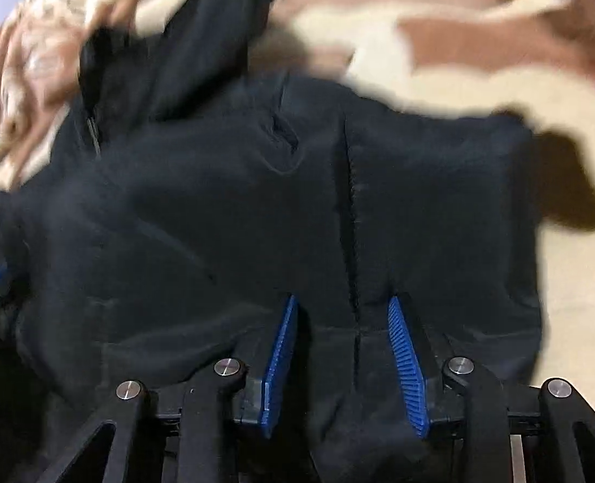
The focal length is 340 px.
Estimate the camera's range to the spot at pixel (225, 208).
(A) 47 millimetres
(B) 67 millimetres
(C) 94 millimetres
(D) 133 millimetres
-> D
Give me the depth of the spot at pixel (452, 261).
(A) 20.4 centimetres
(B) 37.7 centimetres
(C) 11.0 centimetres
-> C
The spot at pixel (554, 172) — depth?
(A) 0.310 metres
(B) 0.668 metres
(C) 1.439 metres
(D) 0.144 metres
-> D
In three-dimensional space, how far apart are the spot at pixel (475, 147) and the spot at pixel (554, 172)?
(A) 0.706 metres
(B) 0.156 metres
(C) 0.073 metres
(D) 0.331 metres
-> C
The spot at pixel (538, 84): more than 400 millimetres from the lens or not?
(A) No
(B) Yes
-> A
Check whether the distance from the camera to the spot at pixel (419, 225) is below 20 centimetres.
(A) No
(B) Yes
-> B
